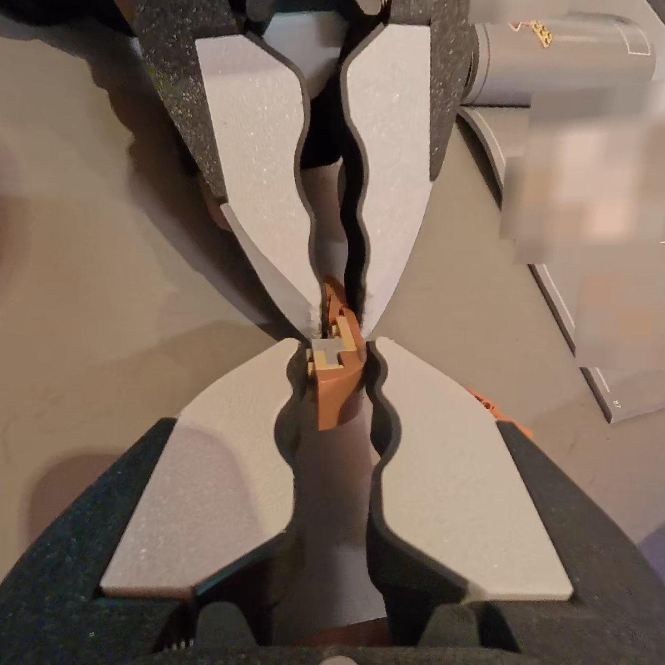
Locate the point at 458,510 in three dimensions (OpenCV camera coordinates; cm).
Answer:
(2.1, 3.0, 7.2)

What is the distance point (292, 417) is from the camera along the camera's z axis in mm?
102

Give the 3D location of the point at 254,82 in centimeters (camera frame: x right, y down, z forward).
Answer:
(-2.2, -6.7, 13.1)

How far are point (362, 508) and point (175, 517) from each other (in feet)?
0.309

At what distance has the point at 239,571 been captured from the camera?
62 mm

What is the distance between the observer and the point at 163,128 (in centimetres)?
21.3

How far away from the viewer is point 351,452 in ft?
0.527

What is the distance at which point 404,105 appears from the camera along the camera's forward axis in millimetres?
139

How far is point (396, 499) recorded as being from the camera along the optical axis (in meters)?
0.074

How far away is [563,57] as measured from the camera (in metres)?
0.264

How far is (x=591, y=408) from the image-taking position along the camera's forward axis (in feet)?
0.641

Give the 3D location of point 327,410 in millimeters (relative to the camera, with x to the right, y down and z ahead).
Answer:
(-1, 22, 121)

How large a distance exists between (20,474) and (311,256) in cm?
11.1

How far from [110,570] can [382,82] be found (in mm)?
137

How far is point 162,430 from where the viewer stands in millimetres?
89
